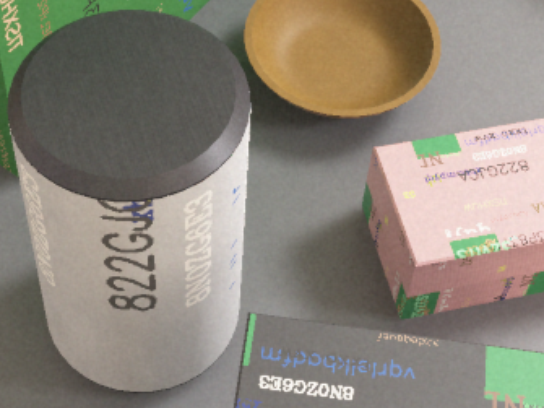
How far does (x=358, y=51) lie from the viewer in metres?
0.511

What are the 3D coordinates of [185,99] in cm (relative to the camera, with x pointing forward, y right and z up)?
(34.4, -2.3, 2.8)

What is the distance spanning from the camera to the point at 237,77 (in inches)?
13.79

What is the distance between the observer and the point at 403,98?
480 mm

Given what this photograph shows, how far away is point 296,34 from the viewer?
0.514 m

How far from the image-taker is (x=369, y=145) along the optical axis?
0.490 m

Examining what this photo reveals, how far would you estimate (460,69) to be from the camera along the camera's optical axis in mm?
514

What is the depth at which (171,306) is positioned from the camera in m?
0.380

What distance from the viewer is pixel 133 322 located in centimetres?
38.4

